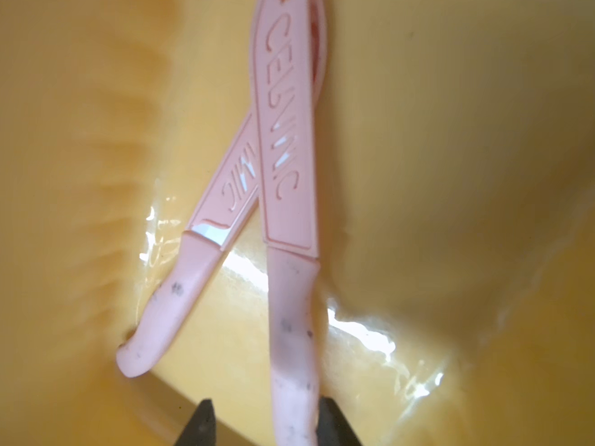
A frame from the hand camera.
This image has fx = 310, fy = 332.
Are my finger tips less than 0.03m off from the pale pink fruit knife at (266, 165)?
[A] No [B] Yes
A
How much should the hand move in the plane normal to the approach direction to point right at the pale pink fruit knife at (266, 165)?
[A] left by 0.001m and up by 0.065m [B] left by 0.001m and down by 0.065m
A
